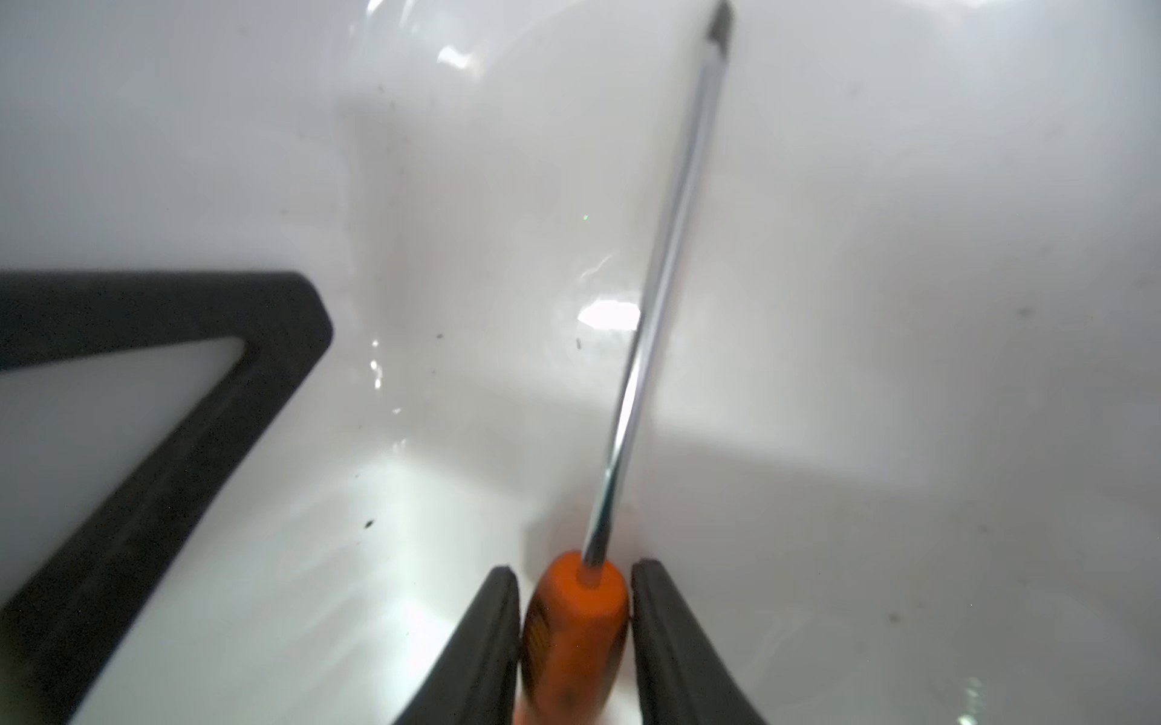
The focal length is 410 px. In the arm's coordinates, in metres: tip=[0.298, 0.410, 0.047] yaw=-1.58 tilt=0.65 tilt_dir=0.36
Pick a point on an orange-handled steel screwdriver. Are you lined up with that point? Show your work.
Orange-handled steel screwdriver: at (575, 626)
Where the gripper would land, going straight down: (576, 588)
Offset right in the image ≈ 0.000 m
Offset up in the image ≈ -0.006 m
Image right, in the arm's axes = (cos(yaw), sin(yaw)) = (cos(-1.58), sin(-1.58)) = (-0.009, -1.000)
Image up, in the arm's axes = (-sin(yaw), cos(yaw)) = (1.000, -0.009)
Move = offset right × image right + offset up × image up = 0.000 × (-0.009, -1.000) + (-0.006) × (1.000, -0.009) = (-0.006, 0.000) m
Goal = tip + move = (0.298, 0.410) + (-0.006, 0.000) = (0.292, 0.410) m
Length of the move = √((-0.006)² + 0.000²) = 0.006 m
Lined up (within 0.02 m)? 0.006 < 0.02, so yes
